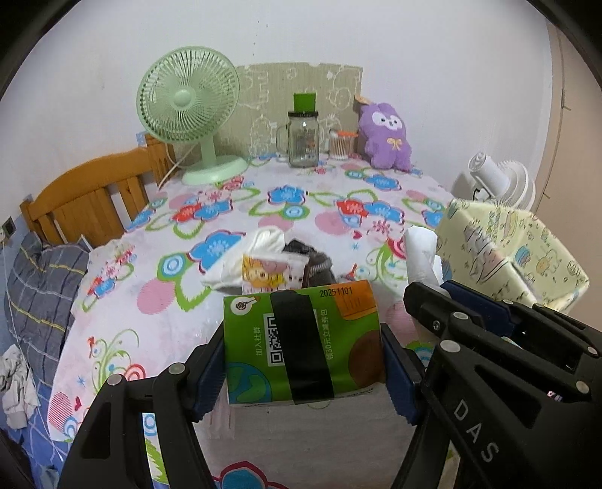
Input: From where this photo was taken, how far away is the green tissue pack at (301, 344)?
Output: 9.6 cm
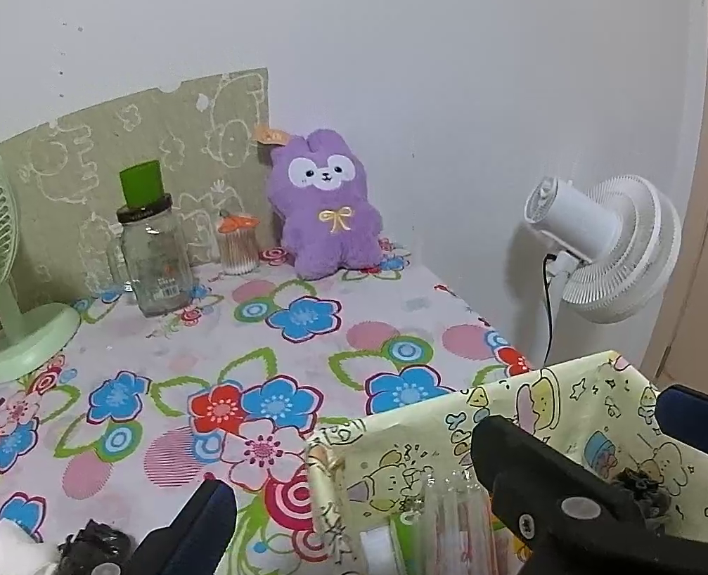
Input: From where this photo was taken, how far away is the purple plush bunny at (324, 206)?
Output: 55.8 cm
